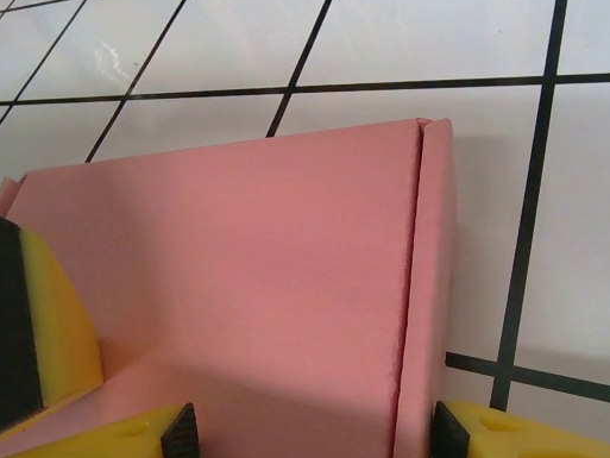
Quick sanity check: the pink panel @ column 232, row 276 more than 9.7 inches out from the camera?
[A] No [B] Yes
A
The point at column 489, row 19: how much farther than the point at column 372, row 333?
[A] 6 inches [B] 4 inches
B
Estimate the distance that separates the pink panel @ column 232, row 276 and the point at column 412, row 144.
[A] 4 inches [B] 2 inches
B
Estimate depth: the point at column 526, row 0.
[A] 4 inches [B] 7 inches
B
